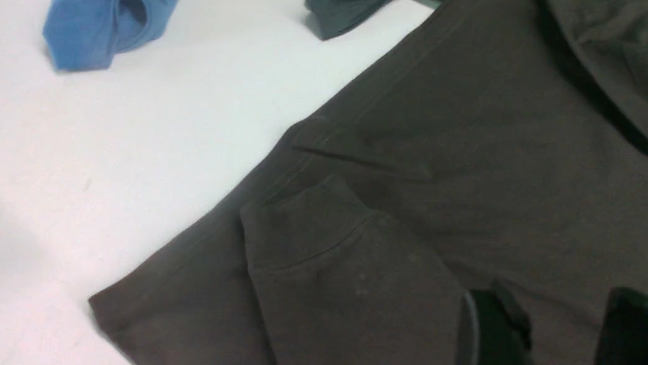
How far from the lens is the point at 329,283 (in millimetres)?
374

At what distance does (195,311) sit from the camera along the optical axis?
14.88 inches

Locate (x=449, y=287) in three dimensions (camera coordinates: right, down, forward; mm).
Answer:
(82, 69, 364)

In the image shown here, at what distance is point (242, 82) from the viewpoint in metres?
0.508

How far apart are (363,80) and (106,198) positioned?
0.232 m

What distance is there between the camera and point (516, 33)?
1.648 ft

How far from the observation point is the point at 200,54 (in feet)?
1.758

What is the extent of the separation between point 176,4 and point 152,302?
0.332 meters

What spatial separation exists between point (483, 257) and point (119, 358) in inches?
9.75

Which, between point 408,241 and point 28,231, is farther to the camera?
point 28,231

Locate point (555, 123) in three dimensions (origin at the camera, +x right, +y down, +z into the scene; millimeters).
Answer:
(183, -47, 439)

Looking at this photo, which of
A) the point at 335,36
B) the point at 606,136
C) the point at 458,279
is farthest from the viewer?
the point at 335,36

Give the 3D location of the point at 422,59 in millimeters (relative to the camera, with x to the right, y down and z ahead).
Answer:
(88, -110, 499)

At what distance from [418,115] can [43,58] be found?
1.200 feet

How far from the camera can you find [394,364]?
340 millimetres

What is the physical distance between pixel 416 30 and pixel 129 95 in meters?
0.268

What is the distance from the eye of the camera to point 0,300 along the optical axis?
40.4 cm

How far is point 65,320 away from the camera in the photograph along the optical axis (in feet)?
1.275

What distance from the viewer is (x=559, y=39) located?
0.488m

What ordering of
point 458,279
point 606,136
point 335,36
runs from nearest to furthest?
point 458,279 → point 606,136 → point 335,36

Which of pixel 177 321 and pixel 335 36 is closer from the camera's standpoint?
pixel 177 321

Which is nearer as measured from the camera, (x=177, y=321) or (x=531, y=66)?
(x=177, y=321)

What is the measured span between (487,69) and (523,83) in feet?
0.111
